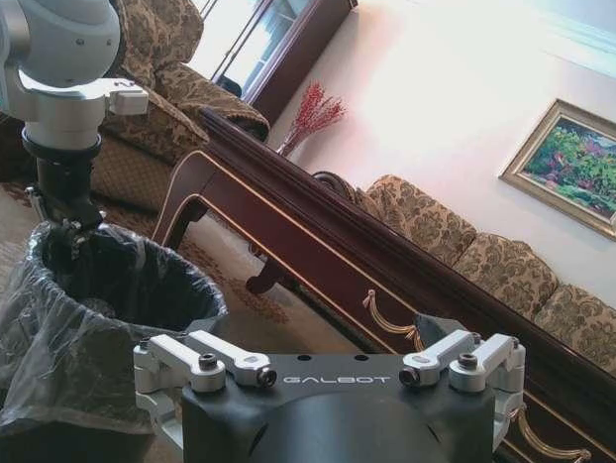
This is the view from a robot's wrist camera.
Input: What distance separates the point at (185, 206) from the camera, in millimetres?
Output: About 1019 mm
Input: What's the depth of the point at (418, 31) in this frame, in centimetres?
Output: About 310.8 cm
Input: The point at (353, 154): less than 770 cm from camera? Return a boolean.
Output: True
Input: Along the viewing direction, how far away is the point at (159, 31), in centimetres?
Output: About 175.7 cm
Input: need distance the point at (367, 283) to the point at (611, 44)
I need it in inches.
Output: About 117.1 in
